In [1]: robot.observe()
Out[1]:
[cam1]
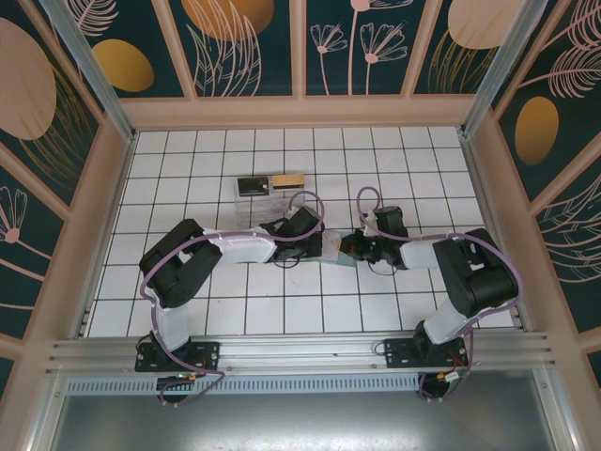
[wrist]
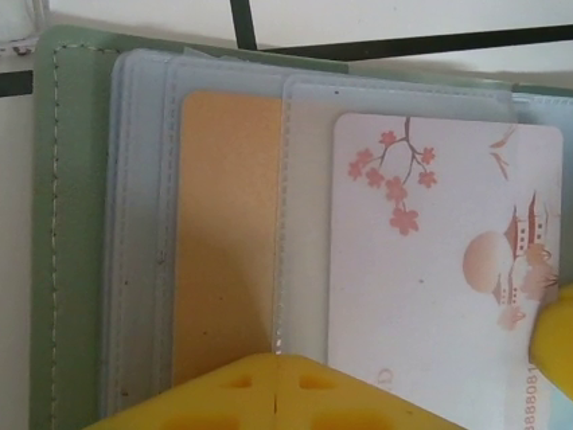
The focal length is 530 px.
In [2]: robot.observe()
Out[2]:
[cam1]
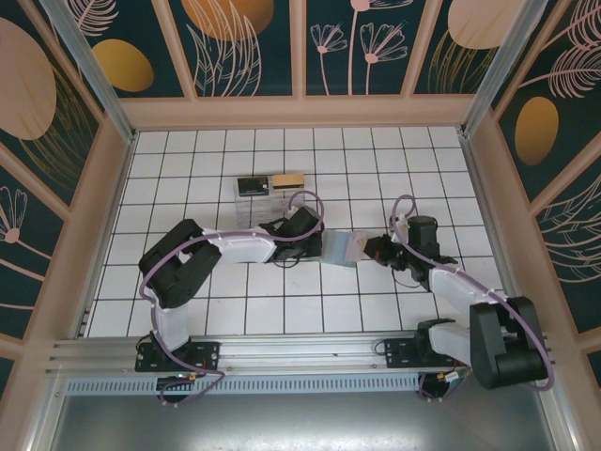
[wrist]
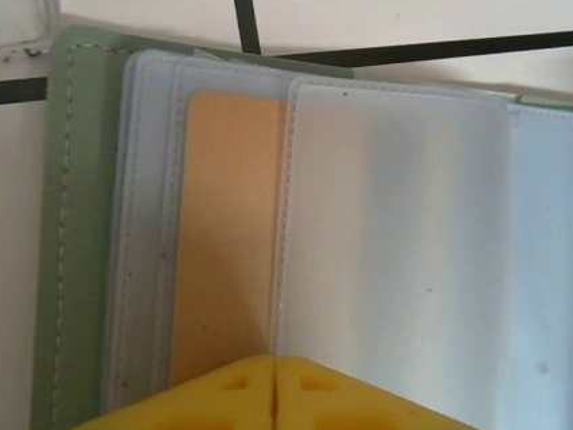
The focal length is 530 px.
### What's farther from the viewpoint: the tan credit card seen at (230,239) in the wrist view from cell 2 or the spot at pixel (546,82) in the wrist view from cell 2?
the spot at pixel (546,82) in the wrist view from cell 2

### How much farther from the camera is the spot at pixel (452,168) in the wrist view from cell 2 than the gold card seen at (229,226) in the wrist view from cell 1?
2.1 cm

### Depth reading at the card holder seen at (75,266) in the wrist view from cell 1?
8.5 cm

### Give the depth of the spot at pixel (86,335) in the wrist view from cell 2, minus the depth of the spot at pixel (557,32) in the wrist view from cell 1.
-4.6 cm

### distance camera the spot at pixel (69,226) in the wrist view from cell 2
8.7 cm

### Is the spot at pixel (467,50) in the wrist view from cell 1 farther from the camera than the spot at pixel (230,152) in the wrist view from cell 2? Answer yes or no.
yes

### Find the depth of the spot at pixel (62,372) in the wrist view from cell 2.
8.8 cm

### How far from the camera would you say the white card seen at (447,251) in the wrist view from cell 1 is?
10.7 cm

